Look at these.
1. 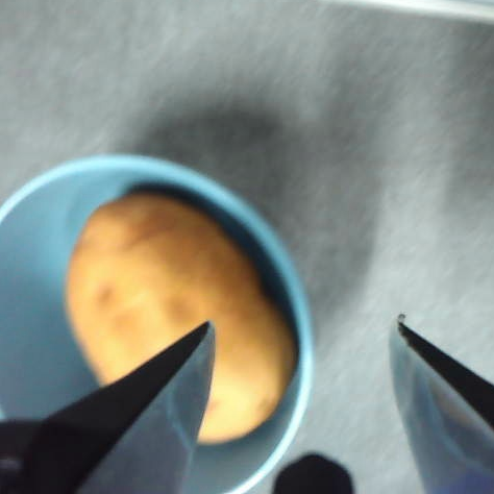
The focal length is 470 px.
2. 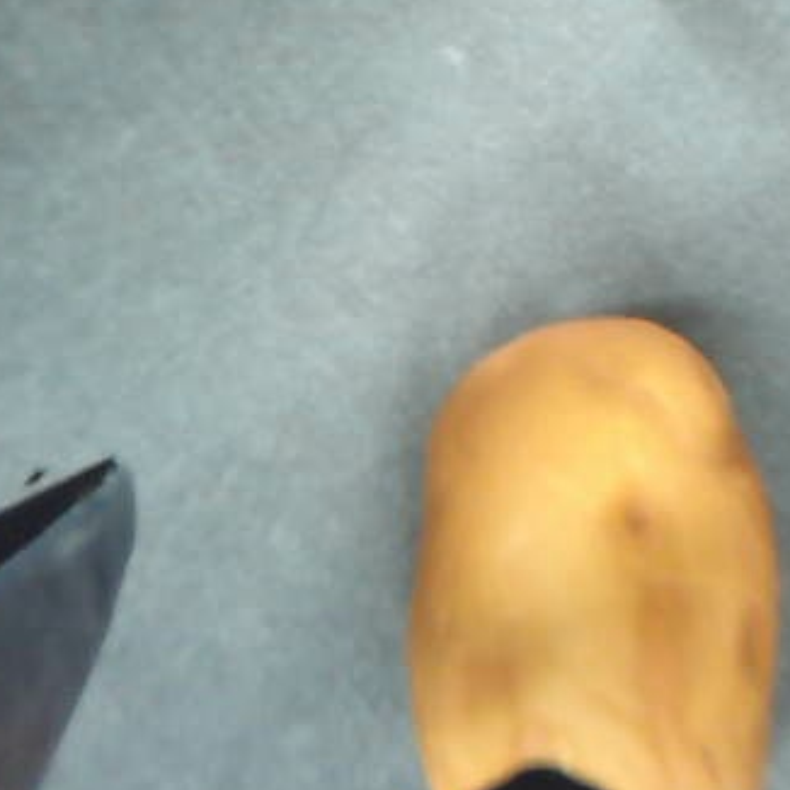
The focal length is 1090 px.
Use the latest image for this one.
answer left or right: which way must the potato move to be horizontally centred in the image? Left
